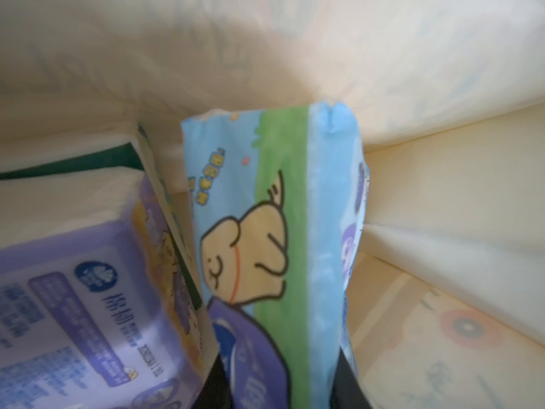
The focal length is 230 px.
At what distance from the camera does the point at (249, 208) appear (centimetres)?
Around 6 cm.
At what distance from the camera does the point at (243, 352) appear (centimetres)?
Around 6 cm.
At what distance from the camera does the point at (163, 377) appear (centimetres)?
Around 10 cm.
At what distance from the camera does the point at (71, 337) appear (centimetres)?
Around 8 cm.
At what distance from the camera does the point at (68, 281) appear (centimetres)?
Around 7 cm.
